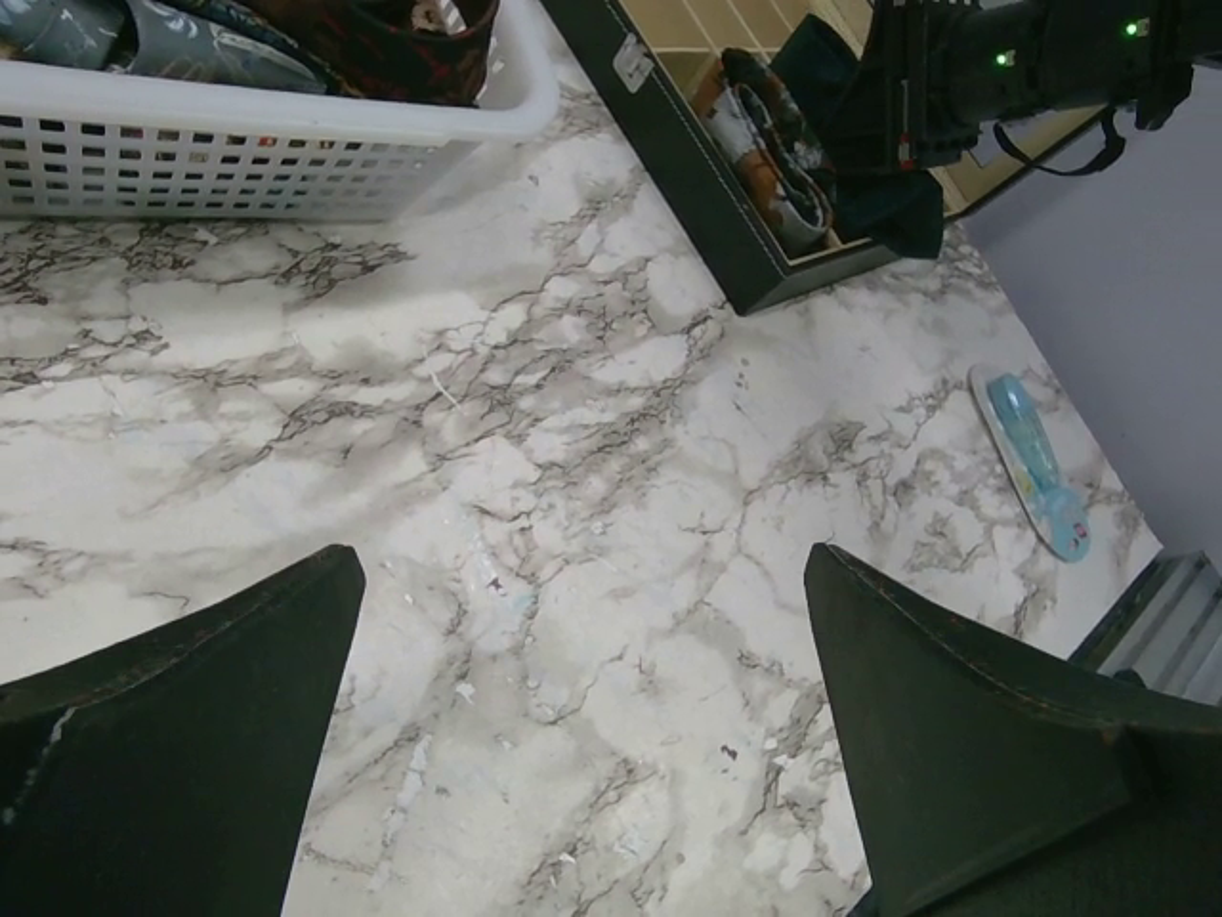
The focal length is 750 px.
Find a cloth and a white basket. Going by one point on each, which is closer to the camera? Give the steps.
Cloth: pixel (745, 106), depth ≈ 45.4 cm
White basket: pixel (96, 144), depth ≈ 24.1 cm
Comparison: 24.1 < 45.4
Answer: white basket
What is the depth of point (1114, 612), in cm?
57.5
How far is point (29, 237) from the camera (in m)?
0.285
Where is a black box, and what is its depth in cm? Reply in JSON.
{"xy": [646, 52], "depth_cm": 45.9}
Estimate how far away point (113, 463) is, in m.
0.269
